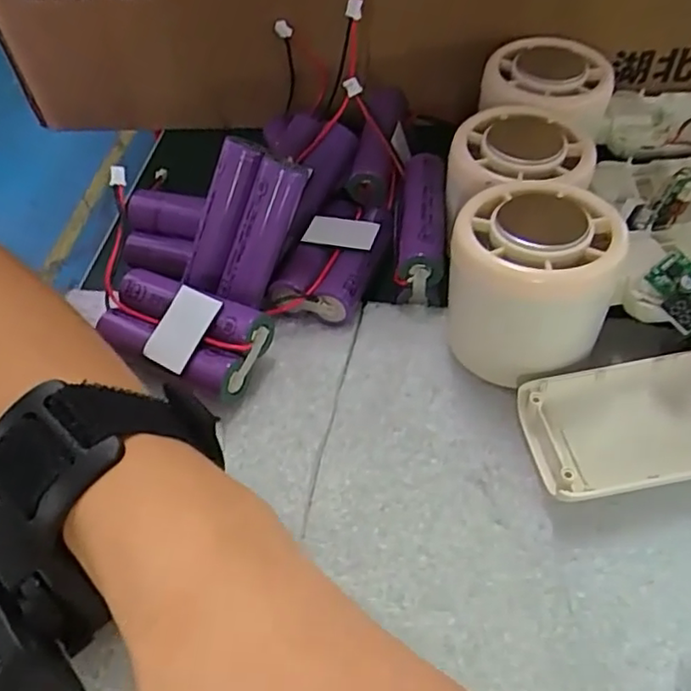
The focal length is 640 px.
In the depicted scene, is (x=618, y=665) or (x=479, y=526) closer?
(x=618, y=665)

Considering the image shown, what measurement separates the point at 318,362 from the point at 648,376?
11.8cm

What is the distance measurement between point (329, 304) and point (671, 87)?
21.3 centimetres

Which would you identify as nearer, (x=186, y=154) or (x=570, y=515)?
(x=570, y=515)

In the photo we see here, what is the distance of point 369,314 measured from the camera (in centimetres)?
26.3

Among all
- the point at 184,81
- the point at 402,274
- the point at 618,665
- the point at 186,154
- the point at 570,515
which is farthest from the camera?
the point at 186,154

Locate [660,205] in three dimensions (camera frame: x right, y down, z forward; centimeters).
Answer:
(12.0, -5.4, 24.5)

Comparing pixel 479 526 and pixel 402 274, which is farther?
pixel 402 274

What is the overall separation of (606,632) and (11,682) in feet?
0.516

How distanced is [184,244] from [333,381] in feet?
0.329

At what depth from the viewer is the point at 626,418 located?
218 mm

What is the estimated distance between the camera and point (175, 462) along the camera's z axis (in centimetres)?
16.8

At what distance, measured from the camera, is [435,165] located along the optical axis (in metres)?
0.274

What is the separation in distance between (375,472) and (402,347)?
5.4 cm

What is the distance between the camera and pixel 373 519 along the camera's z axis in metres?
0.207

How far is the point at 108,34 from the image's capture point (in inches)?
12.74

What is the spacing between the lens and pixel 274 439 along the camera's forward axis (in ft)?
0.750

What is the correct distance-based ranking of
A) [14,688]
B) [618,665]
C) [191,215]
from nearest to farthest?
[14,688] → [618,665] → [191,215]

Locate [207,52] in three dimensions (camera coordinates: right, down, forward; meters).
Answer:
(-0.070, -0.148, 0.323)

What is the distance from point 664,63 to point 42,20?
30.9 centimetres

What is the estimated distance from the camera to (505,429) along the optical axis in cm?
22.4

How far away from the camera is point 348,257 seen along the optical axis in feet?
0.862

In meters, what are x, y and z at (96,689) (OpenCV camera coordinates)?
(-0.071, 0.098, 0.182)
